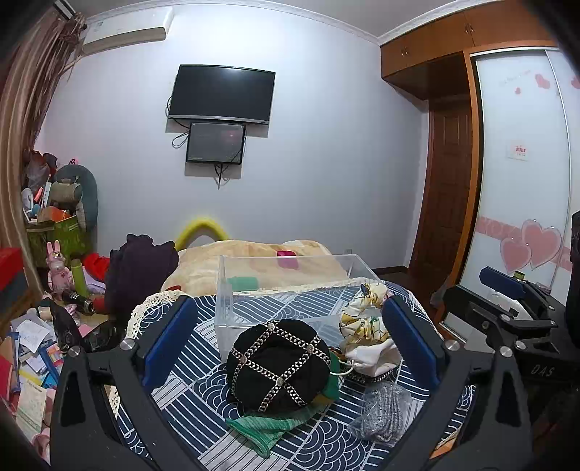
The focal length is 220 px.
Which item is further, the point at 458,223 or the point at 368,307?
the point at 458,223

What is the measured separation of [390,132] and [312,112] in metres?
0.852

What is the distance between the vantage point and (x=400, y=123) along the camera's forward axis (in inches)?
73.56

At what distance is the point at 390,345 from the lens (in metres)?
0.232

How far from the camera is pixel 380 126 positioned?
180.4 cm

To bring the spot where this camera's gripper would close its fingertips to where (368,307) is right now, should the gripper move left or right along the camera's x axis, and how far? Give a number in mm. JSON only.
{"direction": "right", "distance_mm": 99}

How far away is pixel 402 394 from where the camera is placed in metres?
0.191

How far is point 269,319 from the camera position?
0.336m

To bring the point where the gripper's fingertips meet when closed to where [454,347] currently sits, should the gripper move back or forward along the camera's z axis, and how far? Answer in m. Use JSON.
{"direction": "back", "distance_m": 0.069}

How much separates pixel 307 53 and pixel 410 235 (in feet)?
6.981

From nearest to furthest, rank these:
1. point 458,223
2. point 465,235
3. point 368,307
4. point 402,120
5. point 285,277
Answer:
point 368,307 < point 285,277 < point 465,235 < point 458,223 < point 402,120

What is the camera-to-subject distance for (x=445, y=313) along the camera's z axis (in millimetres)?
1215

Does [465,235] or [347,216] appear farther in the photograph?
[347,216]

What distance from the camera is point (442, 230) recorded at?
183.8cm

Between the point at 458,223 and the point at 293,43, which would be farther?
the point at 458,223

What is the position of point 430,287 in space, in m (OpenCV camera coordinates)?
(1.441, 0.544, 1.924)

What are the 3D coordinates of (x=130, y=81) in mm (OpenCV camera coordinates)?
(-1205, -1152, 1042)

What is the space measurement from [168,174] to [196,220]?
1.323 ft

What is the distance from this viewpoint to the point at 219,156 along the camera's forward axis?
1.406m

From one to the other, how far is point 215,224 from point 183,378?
4.762ft

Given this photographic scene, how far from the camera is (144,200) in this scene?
136.5 cm

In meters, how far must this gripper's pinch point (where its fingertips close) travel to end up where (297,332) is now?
0.109

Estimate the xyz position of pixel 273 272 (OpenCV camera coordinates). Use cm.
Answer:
(-3.0, 6.9, 39.4)

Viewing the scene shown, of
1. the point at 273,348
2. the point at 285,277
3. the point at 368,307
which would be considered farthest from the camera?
the point at 285,277

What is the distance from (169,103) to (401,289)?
1726mm

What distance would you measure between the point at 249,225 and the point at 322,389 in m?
1.559

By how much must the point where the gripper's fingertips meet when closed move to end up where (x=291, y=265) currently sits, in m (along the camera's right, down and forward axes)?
(0.002, 0.022, 0.268)
